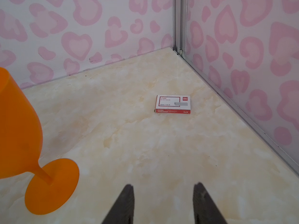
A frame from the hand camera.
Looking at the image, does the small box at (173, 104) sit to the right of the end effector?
yes
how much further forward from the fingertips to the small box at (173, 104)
Estimated 223mm.
